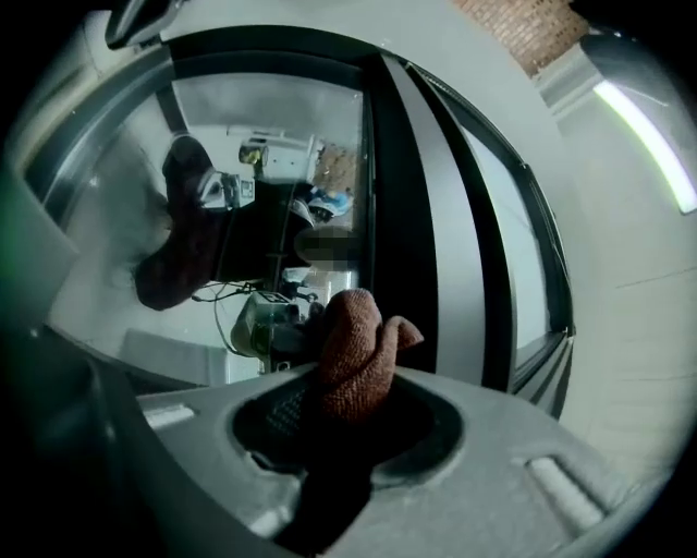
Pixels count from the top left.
**Question:** From the camera's point of view, which is nearer: the surface at (x=365, y=387) or the surface at (x=344, y=300)?
**Answer:** surface at (x=365, y=387)

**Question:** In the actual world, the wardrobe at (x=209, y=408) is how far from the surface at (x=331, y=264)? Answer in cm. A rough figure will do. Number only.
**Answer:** not found

**Question:** Is there a reddish-brown cloth in view? Write 1 for yes and 0 for no.
**Answer:** 1

**Question:** what depth is the surface at (x=380, y=354) at
Answer in cm. A rough figure will do. Number only.
**Answer:** 8

